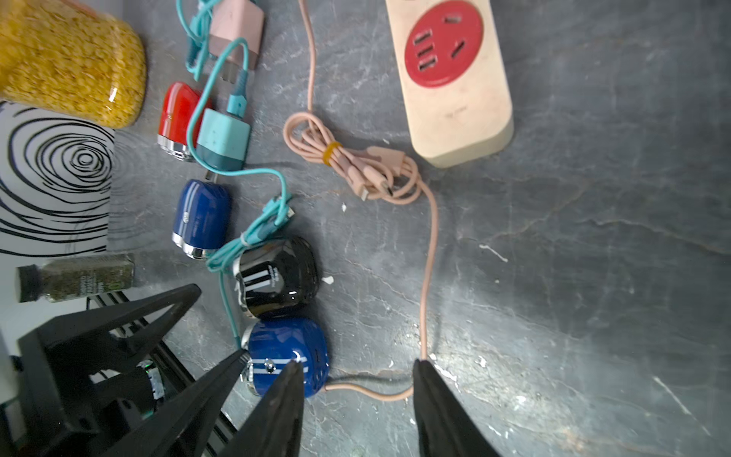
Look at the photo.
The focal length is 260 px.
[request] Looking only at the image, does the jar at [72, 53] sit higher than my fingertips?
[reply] Yes.
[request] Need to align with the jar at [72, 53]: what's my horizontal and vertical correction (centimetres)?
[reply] Approximately 32.9 cm to the left and 12.4 cm up.
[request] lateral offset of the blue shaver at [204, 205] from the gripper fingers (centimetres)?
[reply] 14.6 cm to the left.
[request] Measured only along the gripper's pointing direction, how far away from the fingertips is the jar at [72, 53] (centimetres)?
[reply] Around 27.9 cm to go.
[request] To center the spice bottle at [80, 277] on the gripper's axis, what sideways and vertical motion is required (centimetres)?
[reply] Aligning the claw with the spice bottle at [80, 277] in the gripper's own frame takes 37.2 cm to the left and 12.0 cm down.
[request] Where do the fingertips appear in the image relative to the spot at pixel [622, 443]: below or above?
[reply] The fingertips appear above the spot at pixel [622, 443] in the image.
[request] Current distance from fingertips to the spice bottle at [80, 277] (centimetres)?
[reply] Distance is 44.4 cm.
